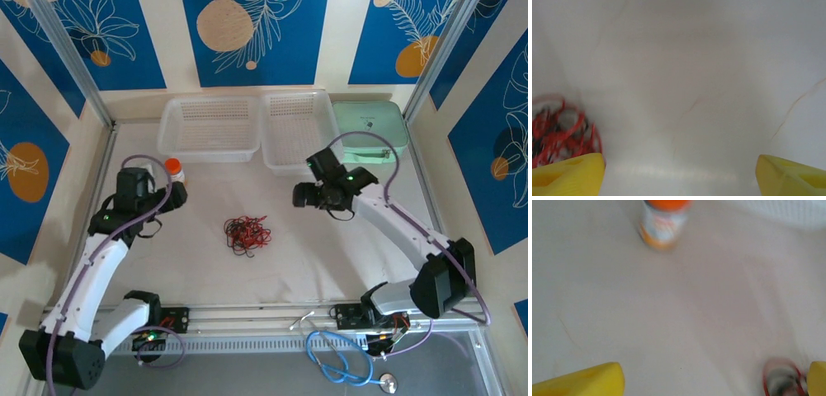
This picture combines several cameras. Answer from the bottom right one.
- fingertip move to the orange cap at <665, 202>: 45 mm to the left, then 55 mm up, then 154 mm forward
